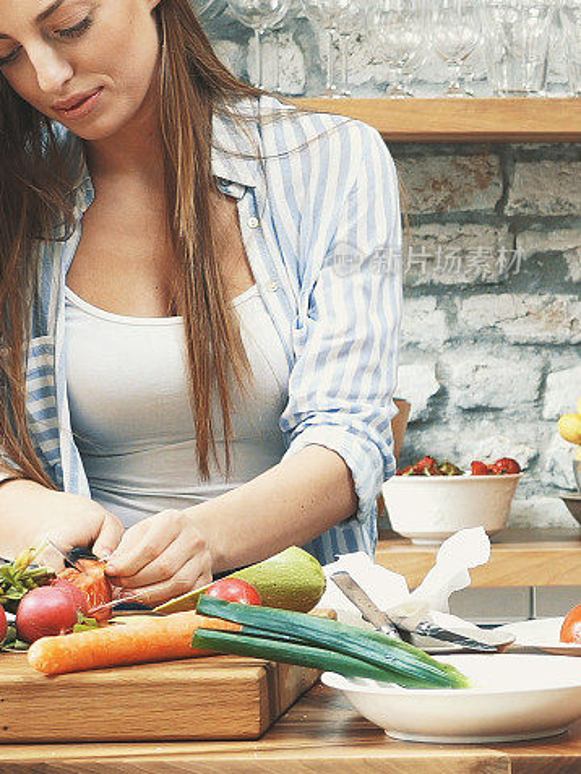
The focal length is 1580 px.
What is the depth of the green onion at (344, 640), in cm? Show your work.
Edge pixels: (199, 627), (465, 679)
Actual span: about 18.3 cm
Span in pixels = sqrt((465 - 199)^2 + (679 - 627)^2) = 271 px
Distance = focal length * actual span / span in pixels = 1580 * 18.3 / 271 = 106.7 cm
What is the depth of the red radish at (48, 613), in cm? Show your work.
Edge pixels: (16, 614), (79, 614)
Actual span: about 4.9 cm
Span in pixels = 79 - 16 = 63 px
Distance = focal length * actual span / span in pixels = 1580 * 4.9 / 63 = 122.9 cm
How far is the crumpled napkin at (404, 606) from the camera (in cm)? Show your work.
Edge pixels: (324, 566), (514, 639)
Actual span: about 16.3 cm
Span in pixels = sqrt((514 - 324)^2 + (639 - 566)^2) = 204 px
Distance = focal length * actual span / span in pixels = 1580 * 16.3 / 204 = 126.2 cm
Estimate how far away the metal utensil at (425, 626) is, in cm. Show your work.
Edge pixels: (329, 576), (507, 649)
Actual span: about 15.0 cm
Span in pixels = sqrt((507 - 329)^2 + (649 - 576)^2) = 192 px
Distance = focal length * actual span / span in pixels = 1580 * 15.0 / 192 = 123.4 cm
